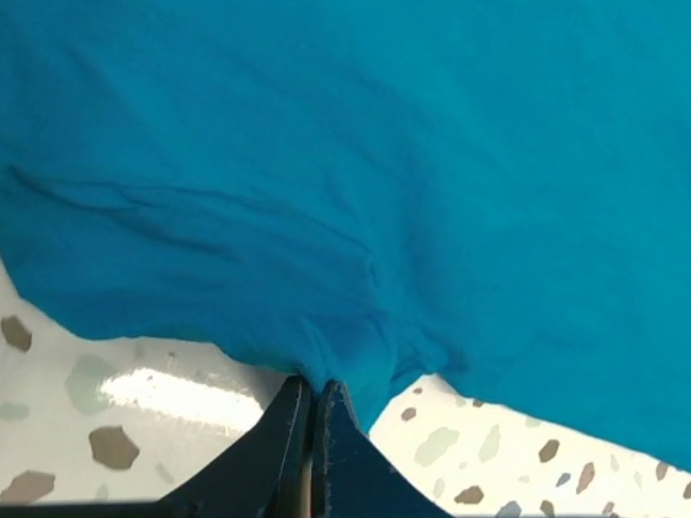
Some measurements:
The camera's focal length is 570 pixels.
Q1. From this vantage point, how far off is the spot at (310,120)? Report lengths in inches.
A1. 9.5 inches

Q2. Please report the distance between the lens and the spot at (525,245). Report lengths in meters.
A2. 0.291 meters

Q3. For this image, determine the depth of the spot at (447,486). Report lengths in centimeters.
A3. 29.1 centimeters

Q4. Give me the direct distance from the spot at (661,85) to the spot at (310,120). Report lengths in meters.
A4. 0.215 meters

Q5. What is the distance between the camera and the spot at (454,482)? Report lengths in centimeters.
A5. 29.3 centimeters

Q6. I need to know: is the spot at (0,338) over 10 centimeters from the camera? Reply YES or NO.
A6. YES

